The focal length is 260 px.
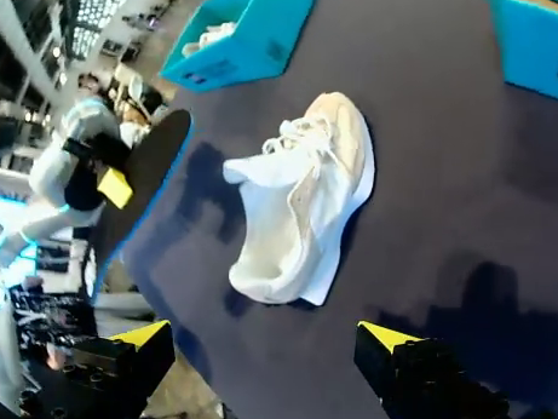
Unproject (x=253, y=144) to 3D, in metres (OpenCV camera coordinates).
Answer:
(-0.048, -0.125, 0.477)

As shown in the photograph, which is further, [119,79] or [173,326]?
[119,79]

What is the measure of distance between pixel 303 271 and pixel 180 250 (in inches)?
15.45

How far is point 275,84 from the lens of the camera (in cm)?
48.0

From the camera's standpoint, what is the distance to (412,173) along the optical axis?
281 mm

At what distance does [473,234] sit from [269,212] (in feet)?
0.776

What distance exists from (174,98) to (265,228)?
80.1 cm

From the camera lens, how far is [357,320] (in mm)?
280

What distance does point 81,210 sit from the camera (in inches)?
10.50

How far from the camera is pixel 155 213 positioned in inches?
27.76

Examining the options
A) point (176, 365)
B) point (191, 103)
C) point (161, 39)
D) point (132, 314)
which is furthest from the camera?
point (161, 39)

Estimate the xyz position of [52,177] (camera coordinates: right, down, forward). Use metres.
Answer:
(-0.298, -0.052, 0.237)

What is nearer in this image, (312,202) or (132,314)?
(312,202)

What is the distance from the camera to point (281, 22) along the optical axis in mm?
428

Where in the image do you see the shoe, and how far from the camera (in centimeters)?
[301,208], 24.6 centimeters

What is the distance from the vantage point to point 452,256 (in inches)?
9.05

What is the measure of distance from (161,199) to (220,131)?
292mm

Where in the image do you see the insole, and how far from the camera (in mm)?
(145, 173), 215 mm

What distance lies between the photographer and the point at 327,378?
27.9 centimetres
